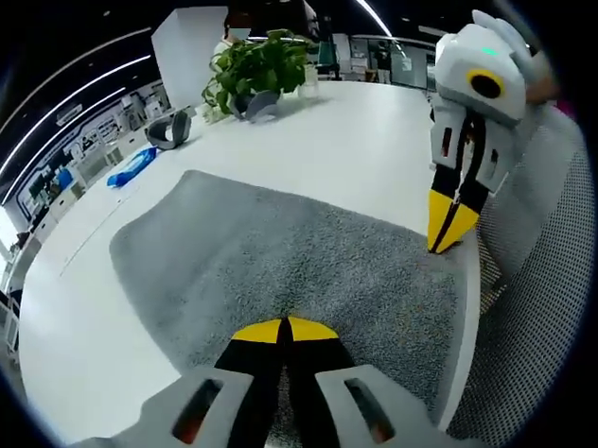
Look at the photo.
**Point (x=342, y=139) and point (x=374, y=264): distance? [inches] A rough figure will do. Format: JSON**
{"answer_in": 11}

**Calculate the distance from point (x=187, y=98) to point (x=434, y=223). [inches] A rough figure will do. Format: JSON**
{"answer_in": 142}

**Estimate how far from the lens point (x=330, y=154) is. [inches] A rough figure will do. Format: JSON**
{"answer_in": 12}

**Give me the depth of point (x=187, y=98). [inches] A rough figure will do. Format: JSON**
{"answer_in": 95}

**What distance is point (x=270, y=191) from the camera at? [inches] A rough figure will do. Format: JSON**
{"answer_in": 8}

